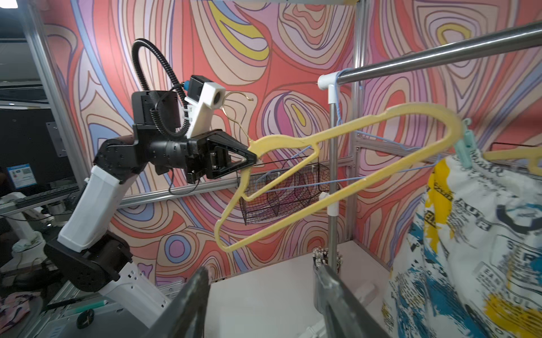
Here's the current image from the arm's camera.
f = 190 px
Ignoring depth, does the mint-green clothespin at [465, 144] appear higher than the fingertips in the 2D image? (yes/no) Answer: yes
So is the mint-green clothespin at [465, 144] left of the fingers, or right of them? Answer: right
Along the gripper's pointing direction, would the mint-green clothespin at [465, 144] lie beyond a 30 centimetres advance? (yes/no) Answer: no
